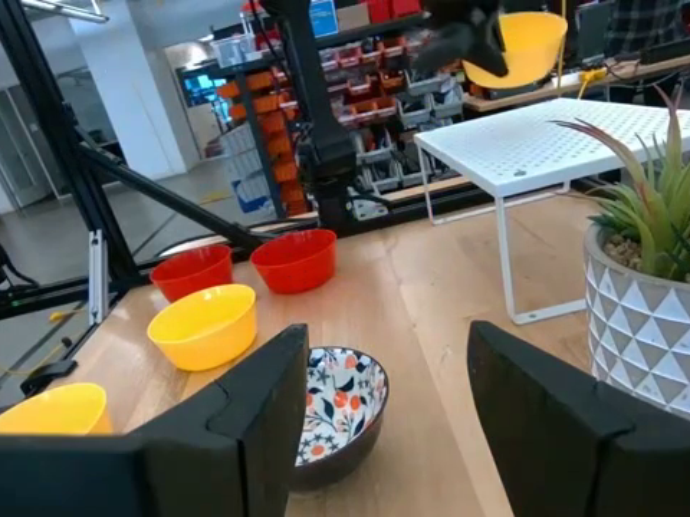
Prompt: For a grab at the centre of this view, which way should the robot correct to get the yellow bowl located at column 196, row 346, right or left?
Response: Left

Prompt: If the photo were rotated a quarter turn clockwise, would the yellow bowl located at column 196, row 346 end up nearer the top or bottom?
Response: Top

